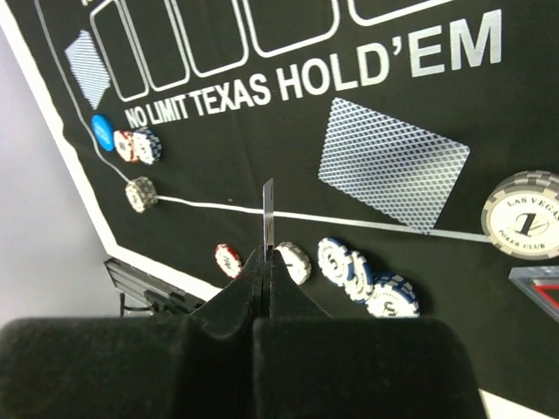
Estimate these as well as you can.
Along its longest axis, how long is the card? 88mm
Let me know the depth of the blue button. 465mm
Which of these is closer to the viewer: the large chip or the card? the large chip
